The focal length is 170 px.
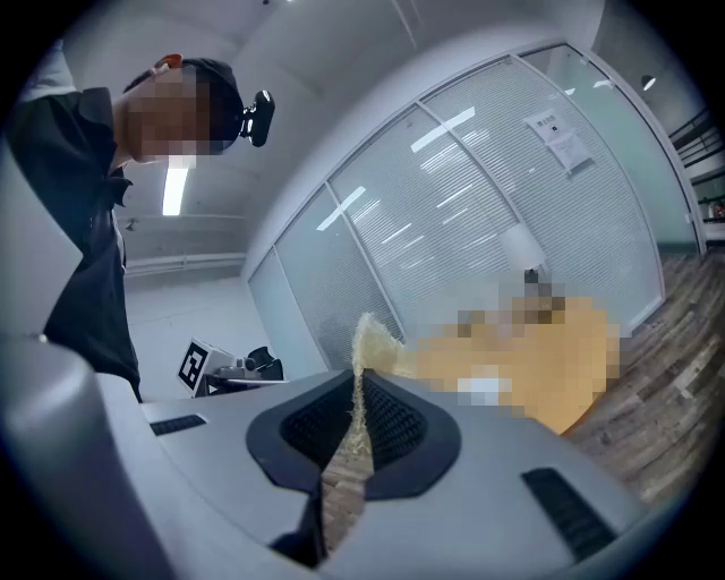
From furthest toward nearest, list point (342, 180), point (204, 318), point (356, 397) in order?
point (204, 318) > point (342, 180) > point (356, 397)

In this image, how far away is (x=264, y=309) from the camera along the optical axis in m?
2.483

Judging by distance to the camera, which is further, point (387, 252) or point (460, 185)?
point (387, 252)

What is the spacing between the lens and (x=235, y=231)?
2.574m

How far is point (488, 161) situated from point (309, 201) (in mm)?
1645

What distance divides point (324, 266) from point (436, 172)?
4.225ft

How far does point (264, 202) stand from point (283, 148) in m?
0.770

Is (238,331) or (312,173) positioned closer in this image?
(312,173)

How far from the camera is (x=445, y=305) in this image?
115.0 cm

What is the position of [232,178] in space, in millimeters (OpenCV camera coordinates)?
(-1798, -1516, 1786)

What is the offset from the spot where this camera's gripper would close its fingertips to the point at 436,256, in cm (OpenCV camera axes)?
(52.4, -27.3, 102.9)

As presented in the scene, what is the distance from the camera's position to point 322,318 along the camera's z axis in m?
1.832

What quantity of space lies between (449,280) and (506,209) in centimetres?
61.4

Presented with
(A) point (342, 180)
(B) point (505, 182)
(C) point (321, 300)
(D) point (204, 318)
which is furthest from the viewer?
(D) point (204, 318)

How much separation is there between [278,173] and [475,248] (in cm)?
236.1

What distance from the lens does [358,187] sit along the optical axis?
136.6cm

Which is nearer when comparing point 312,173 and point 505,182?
point 505,182

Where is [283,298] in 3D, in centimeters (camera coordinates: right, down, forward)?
(-104.8, 14.0, 214.8)

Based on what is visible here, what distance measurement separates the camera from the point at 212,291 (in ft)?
7.409

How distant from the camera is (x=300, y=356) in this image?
2160 millimetres

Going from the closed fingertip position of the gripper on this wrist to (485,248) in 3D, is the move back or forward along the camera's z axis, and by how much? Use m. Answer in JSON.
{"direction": "forward", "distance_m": 0.852}

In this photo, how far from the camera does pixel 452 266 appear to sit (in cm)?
108.9

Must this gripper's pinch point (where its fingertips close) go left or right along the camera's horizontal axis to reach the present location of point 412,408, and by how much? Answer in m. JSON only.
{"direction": "right", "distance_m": 0.029}

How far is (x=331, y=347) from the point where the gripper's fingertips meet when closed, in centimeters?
186.0

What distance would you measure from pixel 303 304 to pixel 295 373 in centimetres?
119.6

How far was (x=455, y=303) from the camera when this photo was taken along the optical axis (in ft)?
3.638

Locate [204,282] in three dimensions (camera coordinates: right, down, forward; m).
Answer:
(-2.588, -0.087, 2.209)
